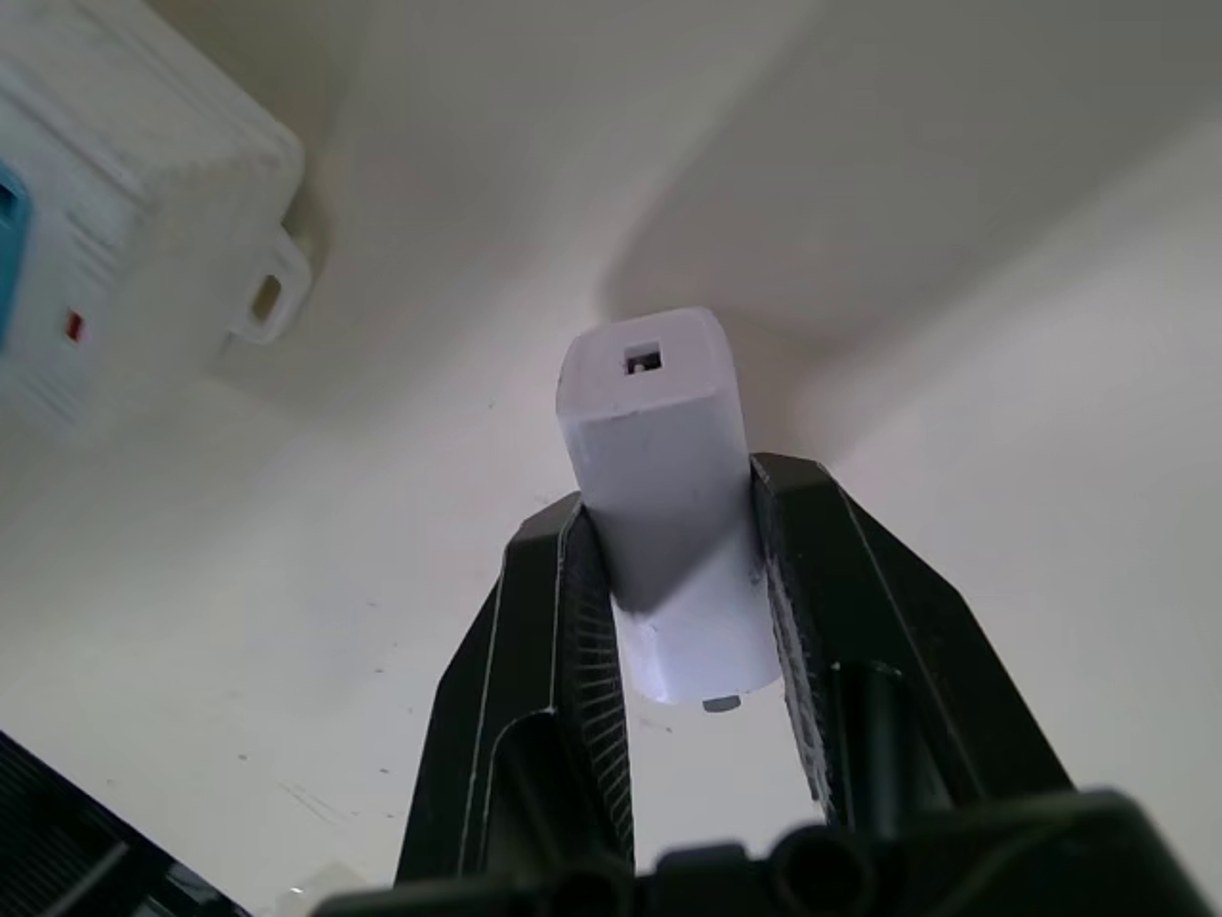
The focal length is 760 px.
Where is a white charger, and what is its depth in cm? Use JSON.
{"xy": [653, 461], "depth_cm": 8.6}
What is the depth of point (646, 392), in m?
0.086
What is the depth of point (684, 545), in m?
0.091
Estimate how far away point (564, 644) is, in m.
0.069
